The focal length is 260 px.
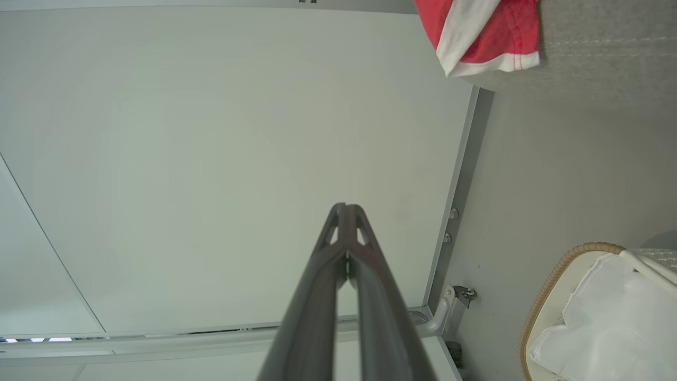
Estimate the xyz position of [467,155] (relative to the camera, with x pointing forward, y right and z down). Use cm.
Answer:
(79.6, 40.0, -10.6)

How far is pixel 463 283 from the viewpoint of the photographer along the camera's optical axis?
0.84 metres

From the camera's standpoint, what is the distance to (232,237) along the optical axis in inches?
30.09

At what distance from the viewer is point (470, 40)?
7.58 inches

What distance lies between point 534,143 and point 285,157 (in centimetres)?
57.6

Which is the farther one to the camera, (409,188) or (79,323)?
(79,323)

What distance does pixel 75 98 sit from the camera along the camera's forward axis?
1.823 ft

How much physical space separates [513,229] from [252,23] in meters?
0.76

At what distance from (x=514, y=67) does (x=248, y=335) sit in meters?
1.02

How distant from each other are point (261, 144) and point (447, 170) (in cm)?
51.0

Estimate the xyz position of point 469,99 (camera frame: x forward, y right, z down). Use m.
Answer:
(0.646, 0.330, -0.226)

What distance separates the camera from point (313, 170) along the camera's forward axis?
2.284 feet

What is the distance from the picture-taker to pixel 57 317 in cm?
83.0

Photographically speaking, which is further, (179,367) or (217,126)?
(179,367)

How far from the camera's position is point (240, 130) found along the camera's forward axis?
63.0cm

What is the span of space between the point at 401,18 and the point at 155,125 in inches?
24.03

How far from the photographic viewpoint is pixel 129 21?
0.51 m

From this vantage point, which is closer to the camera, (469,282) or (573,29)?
(573,29)

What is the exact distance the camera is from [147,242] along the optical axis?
2.436 ft

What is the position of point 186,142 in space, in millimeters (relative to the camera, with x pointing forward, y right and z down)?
(627, -367, -116)

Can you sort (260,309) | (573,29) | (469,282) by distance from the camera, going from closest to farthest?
(573,29), (469,282), (260,309)

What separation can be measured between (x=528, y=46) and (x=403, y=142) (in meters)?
0.51

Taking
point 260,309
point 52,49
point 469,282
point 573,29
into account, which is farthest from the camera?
point 260,309
